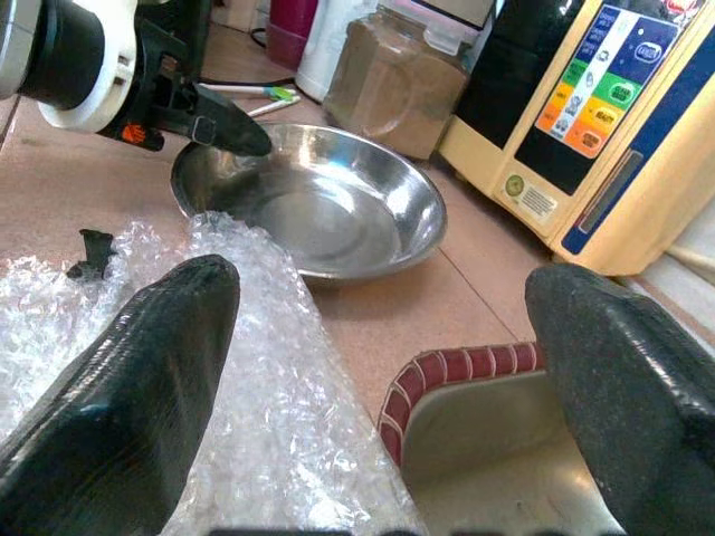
### Of the point at <640, 499> and the point at <318, 145>, which is a longer way from the camera? Answer in JSON.
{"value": "point at <318, 145>"}

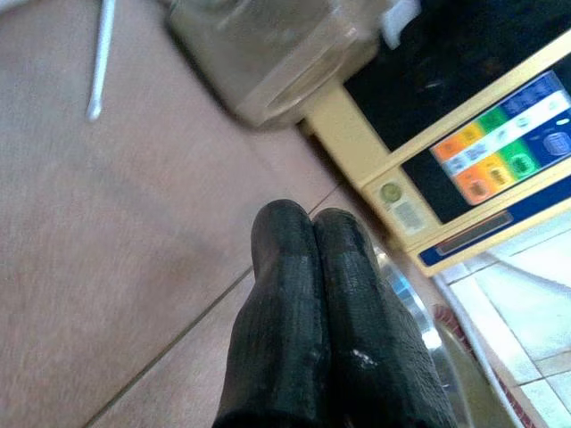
### Of the point at <97, 349> and the point at <139, 232>, which is a longer way from the camera? Answer in JSON.
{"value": "point at <139, 232>"}

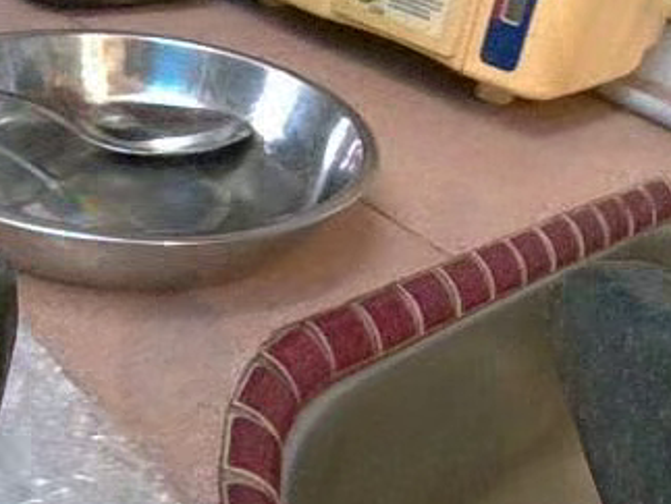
### Of the point at <352, 171> and the point at <568, 351>, which is a longer way from the camera? Answer in JSON.
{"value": "point at <352, 171>"}

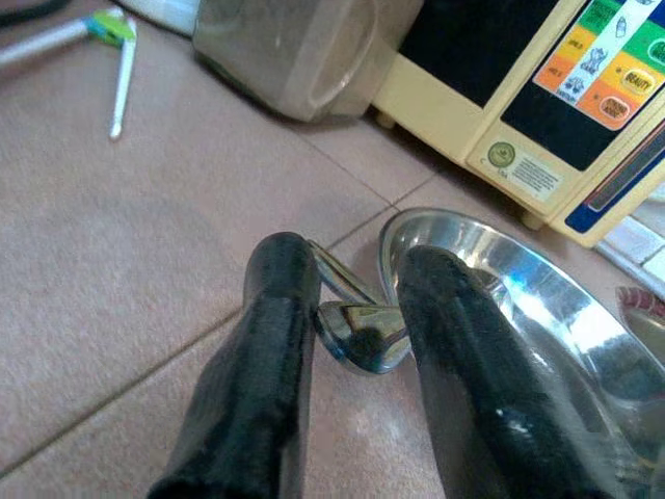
### Of the point at <514, 157> and the point at <360, 255>, which is a longer way from the camera? Answer in JSON.
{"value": "point at <514, 157>"}

